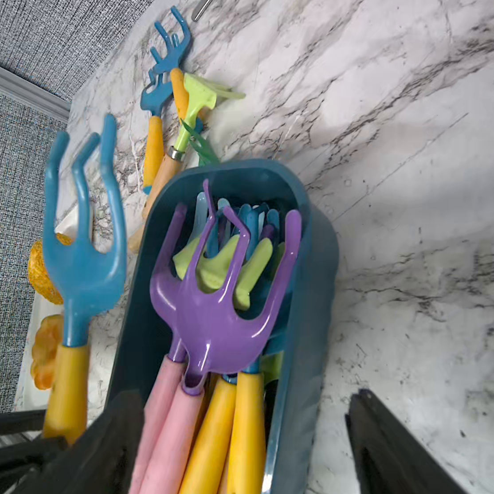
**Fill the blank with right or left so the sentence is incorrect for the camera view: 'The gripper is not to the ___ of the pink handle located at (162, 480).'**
right

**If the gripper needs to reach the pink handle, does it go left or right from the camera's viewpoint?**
left

